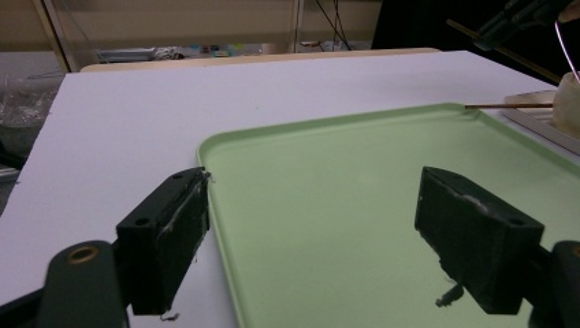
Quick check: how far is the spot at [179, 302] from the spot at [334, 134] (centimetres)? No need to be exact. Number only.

24

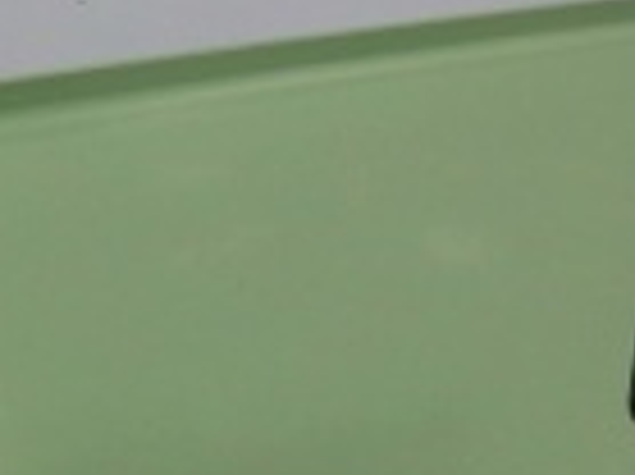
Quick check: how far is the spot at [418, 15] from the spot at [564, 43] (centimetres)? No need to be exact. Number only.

6

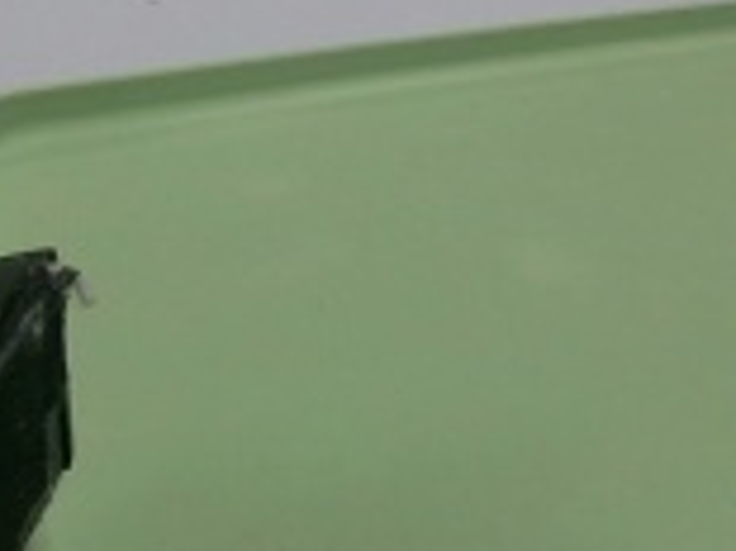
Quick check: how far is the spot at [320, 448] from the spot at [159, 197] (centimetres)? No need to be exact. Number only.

9

